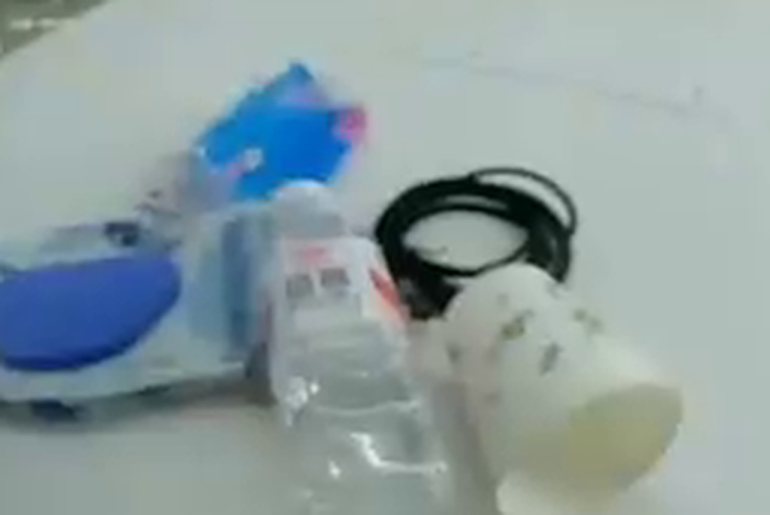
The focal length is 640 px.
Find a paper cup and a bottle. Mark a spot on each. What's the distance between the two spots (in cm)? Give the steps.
Paper cup: at (572, 417), depth ≈ 17.6 cm
Bottle: at (371, 462), depth ≈ 19.5 cm
Difference in the image plane ≈ 6.1 cm
Depth difference = 19.5 - 17.6 = 1.9 cm
Distance = sqrt(difference in the image plane^2 + depth difference^2) = sqrt(6.1^2 + 1.9^2) = 6.4 cm
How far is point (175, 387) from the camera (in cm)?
26.9
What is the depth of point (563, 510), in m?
0.20
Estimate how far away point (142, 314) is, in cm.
28.9
